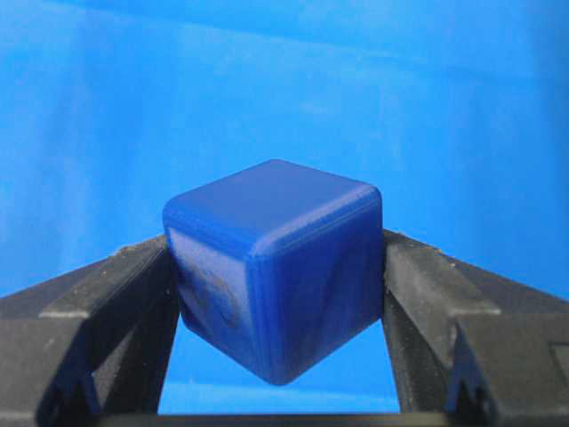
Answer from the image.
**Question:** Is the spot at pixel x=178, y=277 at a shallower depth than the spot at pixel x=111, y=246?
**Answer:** Yes.

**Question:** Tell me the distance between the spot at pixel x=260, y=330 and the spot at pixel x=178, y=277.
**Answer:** About 1.1 inches.

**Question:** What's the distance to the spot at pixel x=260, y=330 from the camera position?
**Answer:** About 4.8 inches.

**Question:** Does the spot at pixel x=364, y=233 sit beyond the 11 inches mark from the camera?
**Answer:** No.

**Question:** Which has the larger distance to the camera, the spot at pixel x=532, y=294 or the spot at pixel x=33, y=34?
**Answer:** The spot at pixel x=33, y=34.

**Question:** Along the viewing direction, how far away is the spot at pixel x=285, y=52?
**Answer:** About 18.7 inches.

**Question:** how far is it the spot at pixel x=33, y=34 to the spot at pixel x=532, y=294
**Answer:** About 18.2 inches.

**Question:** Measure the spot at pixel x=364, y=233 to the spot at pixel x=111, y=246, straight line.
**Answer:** About 11.5 inches.

